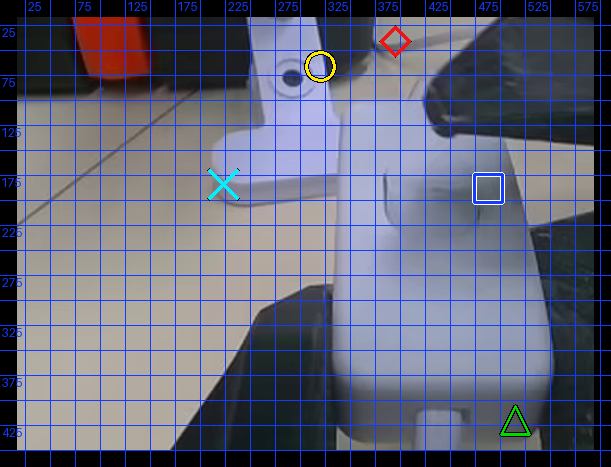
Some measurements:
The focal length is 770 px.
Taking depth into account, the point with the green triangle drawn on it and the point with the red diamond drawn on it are 36.4 centimeters apart.
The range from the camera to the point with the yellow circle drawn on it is 31.1 centimeters.
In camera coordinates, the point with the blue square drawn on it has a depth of 9.4 centimeters.
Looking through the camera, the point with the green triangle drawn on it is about 8.1 centimeters away.
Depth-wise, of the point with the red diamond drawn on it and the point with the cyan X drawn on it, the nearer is the point with the cyan X drawn on it.
